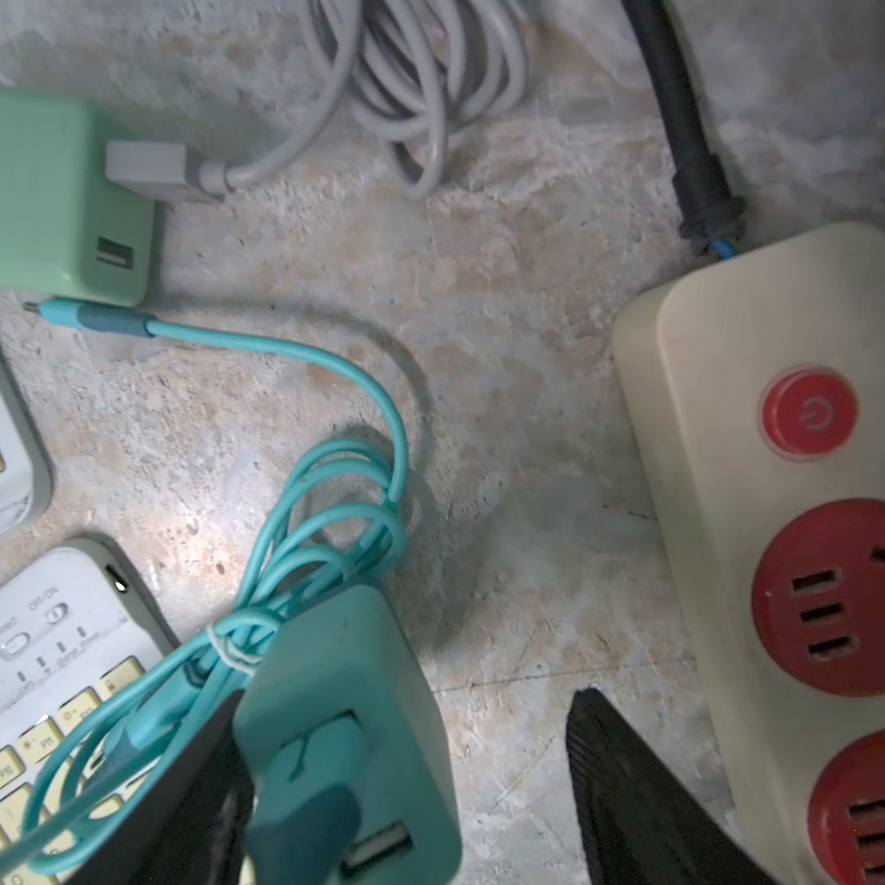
(1) If the gripper must move toward the beige power strip at (771, 355), should it shift left or right in this view?
Solution: right
(2) Along the image's horizontal, which way should someone push the beige power strip at (771, 355) to move it toward the teal charger plug at (338, 726), right or left?
Solution: left
